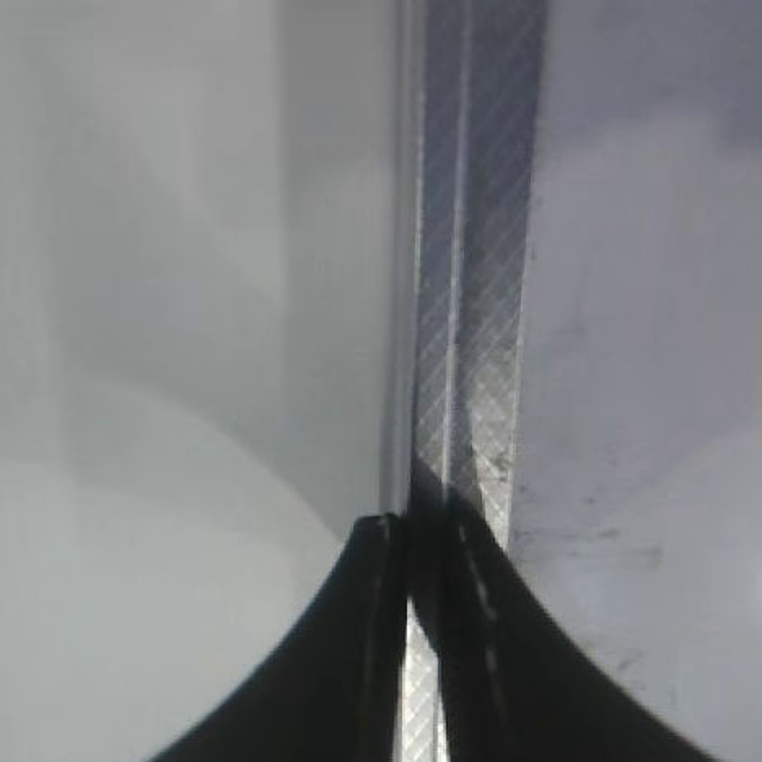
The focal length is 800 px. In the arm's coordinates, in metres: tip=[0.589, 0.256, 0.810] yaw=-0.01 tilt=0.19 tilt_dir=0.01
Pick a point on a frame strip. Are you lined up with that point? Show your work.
Frame strip: at (472, 245)
Spot straight below the gripper: (417, 574)
Gap right in the image: about 0.007 m
Gap up in the image: about 0.053 m
Image right, in the arm's axes = (cos(yaw), sin(yaw)) = (cos(-0.01), sin(-0.01)) = (1.000, -0.010)
Image up, in the arm's axes = (-sin(yaw), cos(yaw)) = (0.010, 1.000)
Move = gap right * image right + gap up * image up = 0.007 * (1.000, -0.010) + 0.053 * (0.010, 1.000) = (0.008, 0.053) m
Goal = tip + move = (0.589, 0.256) + (0.008, 0.053) = (0.597, 0.309) m
Distance to move = sqrt(0.008^2 + 0.053^2) = 0.054 m
Lined up (within 0.02 m)? 0.054 >= 0.02, so no
